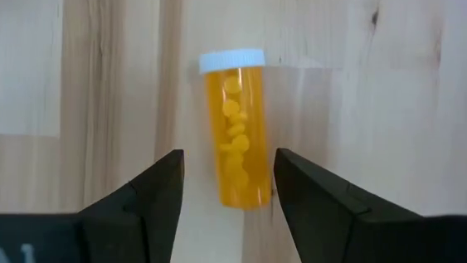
Tool tip up/down in camera frame to the white cap near (232, 60): up
sideways and up-down fingertip shift to the small orange medicine bottle near (236, 133): right by 0 centimeters and up by 1 centimeter
